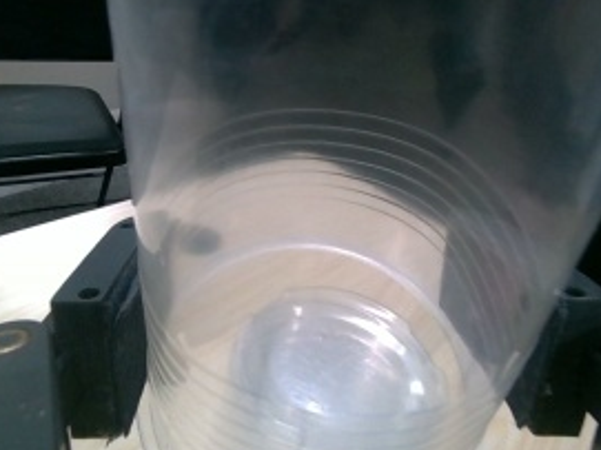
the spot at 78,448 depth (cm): 26
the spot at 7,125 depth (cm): 98
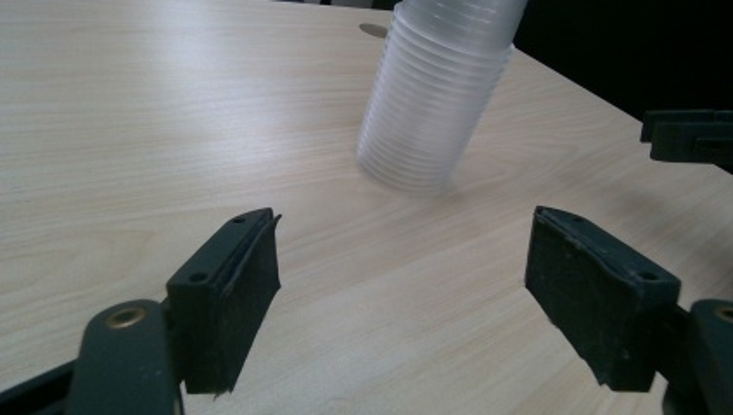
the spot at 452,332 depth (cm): 18
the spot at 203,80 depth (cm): 29
